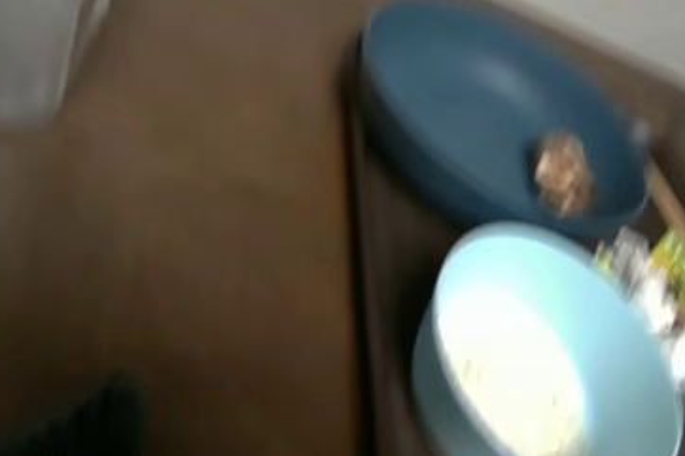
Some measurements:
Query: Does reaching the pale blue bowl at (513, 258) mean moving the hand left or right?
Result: right
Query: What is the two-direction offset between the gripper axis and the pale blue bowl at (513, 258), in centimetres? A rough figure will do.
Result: right 4 cm / down 8 cm
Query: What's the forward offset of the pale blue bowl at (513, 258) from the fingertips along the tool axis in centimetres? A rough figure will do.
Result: 17 cm
